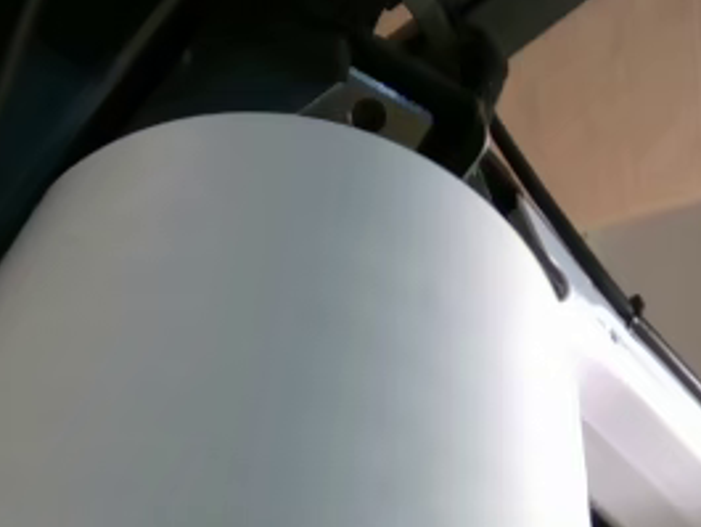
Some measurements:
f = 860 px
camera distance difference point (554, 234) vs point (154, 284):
216 mm.
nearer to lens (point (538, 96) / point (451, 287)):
Point (451, 287).
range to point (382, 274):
88 mm.
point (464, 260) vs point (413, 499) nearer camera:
Point (413, 499).
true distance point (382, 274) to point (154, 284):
23 mm.
